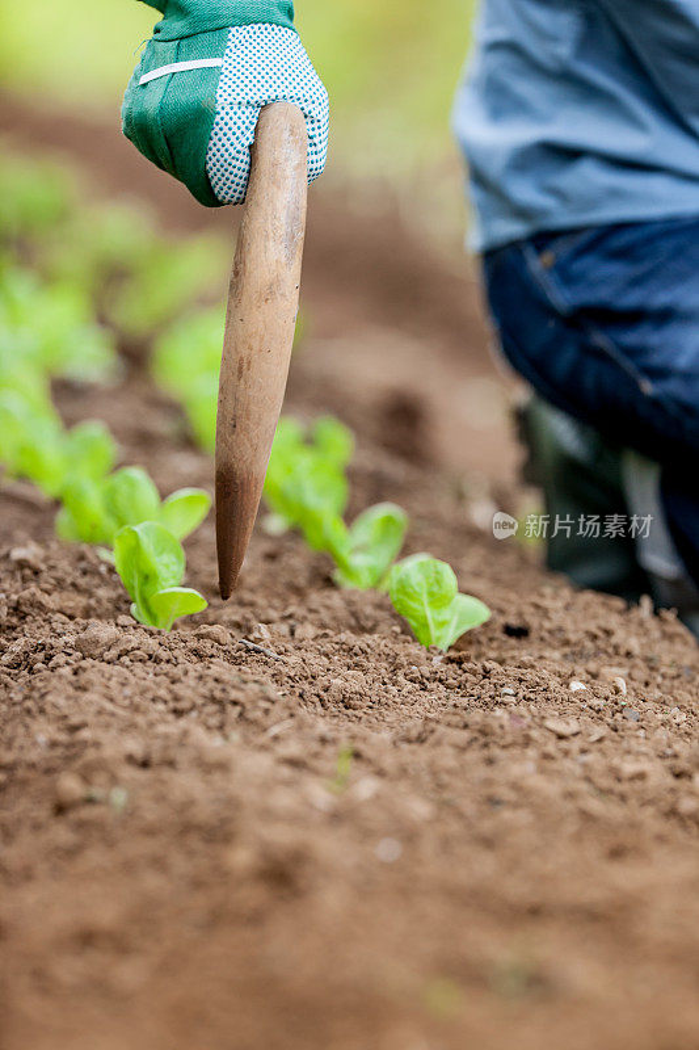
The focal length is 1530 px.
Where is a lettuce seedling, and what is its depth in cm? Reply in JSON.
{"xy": [126, 507], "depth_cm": 97.2}
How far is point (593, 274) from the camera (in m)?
1.097
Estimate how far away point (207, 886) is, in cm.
64.7
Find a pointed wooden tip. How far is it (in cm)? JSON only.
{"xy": [235, 523], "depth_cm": 82.6}
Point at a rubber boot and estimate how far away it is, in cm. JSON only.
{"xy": [580, 496], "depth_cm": 128.7}
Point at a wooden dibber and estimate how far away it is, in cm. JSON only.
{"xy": [260, 331], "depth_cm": 79.5}
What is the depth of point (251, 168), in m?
0.799
